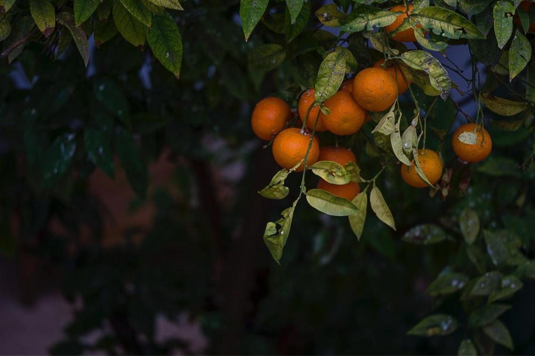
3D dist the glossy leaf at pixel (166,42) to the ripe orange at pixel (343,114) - 1.0 feet
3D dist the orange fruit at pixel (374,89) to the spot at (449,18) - 0.5 feet
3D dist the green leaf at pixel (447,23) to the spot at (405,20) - 0.2 feet
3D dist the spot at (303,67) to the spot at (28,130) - 2.1 feet
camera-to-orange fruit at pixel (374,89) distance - 4.1 feet
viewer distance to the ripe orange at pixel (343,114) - 4.2 feet
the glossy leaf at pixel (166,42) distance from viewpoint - 4.4 feet
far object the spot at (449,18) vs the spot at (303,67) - The spot at (303,67)
